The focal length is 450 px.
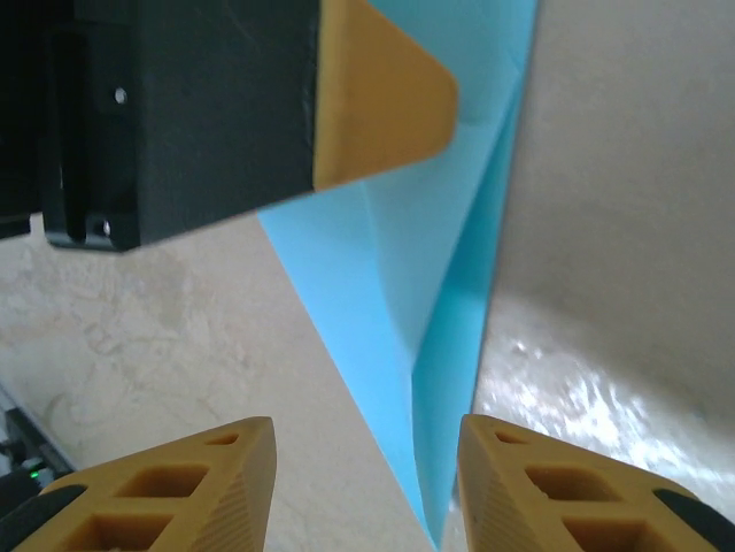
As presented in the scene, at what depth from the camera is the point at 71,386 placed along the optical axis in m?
0.331

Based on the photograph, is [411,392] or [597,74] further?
[411,392]

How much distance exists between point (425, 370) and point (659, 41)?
3.91 inches

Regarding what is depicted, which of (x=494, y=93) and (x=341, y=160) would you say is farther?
(x=494, y=93)

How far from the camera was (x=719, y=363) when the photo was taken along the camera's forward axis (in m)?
0.094

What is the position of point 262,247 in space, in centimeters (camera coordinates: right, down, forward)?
(-3.9, -1.0, 17.4)

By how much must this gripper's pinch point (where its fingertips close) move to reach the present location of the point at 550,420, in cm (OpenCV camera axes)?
(4.8, 0.5, 2.4)

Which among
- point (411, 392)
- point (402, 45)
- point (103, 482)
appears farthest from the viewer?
point (411, 392)

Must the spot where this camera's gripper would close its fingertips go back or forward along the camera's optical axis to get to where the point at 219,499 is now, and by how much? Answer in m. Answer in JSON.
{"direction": "back", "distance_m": 0.031}

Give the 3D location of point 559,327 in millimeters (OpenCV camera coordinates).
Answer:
(49, 13, 113)

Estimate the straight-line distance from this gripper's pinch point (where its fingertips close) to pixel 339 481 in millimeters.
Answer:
91

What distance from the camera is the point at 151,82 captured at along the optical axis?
78 millimetres

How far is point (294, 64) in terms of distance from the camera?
0.253ft

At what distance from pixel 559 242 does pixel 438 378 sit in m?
0.054

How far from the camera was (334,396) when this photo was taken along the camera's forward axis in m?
0.165

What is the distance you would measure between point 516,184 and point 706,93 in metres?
0.041

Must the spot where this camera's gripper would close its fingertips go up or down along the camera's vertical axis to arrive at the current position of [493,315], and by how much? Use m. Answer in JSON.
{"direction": "up", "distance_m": 0.022}

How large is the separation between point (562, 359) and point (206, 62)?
0.103 metres

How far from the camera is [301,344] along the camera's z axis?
171 millimetres

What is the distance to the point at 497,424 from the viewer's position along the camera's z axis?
85 mm

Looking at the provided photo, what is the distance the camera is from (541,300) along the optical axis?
0.114m

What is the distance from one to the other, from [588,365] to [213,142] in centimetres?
9.8

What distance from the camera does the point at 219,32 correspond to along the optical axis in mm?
76

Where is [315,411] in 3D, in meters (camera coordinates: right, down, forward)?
(-0.019, 0.053, 0.173)

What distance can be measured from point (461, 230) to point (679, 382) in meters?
0.061

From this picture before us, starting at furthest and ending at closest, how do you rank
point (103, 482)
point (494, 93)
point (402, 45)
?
1. point (494, 93)
2. point (402, 45)
3. point (103, 482)

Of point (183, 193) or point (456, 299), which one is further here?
point (456, 299)
